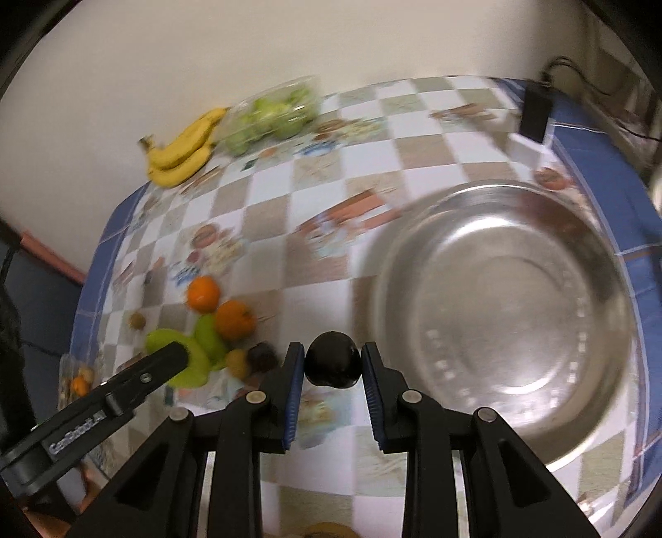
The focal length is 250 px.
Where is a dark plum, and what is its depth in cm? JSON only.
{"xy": [332, 359], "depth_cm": 11.3}
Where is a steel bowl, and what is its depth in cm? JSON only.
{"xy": [397, 257], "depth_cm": 18.3}
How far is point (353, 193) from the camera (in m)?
0.257
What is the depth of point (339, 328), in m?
0.206
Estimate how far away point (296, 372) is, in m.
0.097
